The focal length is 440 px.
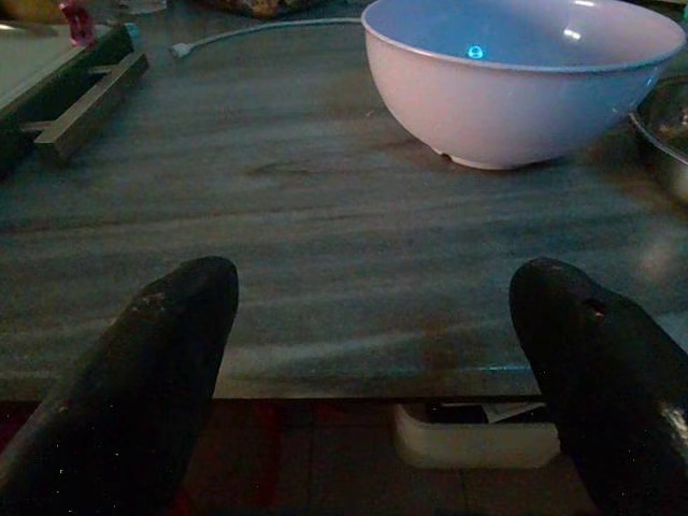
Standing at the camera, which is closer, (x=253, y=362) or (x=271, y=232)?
(x=253, y=362)

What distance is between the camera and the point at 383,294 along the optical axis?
15.5 centimetres

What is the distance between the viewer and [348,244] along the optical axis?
17.4 cm

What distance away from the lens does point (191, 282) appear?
80 millimetres

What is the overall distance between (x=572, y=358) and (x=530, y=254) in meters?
0.105

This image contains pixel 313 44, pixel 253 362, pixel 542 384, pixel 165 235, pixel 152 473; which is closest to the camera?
pixel 152 473

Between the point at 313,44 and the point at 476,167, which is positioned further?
the point at 313,44

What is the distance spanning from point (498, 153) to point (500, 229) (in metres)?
0.039

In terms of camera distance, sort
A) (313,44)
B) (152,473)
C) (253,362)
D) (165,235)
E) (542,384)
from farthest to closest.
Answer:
1. (313,44)
2. (165,235)
3. (253,362)
4. (542,384)
5. (152,473)

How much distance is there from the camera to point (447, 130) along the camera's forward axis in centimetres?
19.3

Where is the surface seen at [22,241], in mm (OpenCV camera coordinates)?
(-132, -8, 175)

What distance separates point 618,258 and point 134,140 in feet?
0.801

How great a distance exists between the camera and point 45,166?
0.217m

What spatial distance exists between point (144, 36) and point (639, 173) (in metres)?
0.404

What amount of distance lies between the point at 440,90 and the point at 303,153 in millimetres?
80

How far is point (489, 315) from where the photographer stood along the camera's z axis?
148mm

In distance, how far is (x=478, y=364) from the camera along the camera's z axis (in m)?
0.134

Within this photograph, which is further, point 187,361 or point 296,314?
point 296,314

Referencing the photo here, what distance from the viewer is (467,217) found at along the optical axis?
189 mm

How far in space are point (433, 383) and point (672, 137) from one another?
189 mm

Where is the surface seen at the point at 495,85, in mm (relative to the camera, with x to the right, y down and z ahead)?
(57, -67, 166)

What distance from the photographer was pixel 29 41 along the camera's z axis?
1.003 ft

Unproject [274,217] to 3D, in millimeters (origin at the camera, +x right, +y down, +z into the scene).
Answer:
(-31, -18, 188)
